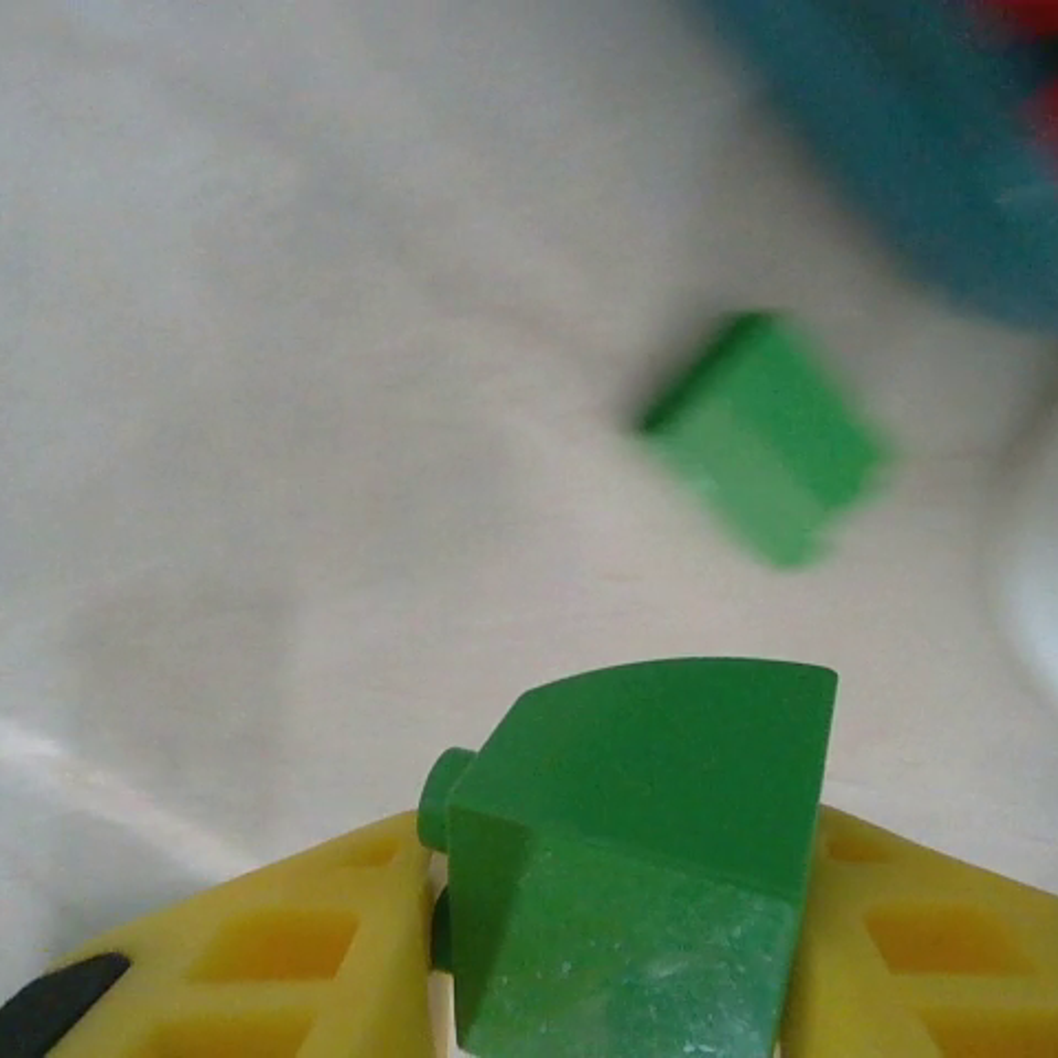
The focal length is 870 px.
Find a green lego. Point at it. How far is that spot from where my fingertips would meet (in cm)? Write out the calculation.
Where the fingertips would meet: pixel (607, 859), depth ≈ 9.3 cm
Green lego: pixel (624, 836), depth ≈ 7.1 cm
Forward = object depth - fingertip depth = 7.1 - 9.3 = -2.2 cm
Right of the fingertips ≈ 0.1 cm
Down from the fingertips ≈ -1.0 cm
Straight-line distance = √(forward² + right² + down²) = √((-2.2)² + 0.1² + (-1.0)²) = 2.4 cm
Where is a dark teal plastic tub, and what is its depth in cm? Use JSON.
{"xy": [909, 98], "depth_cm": 10.2}
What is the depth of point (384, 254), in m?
0.14
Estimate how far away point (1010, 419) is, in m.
0.19
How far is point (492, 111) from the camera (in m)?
0.14
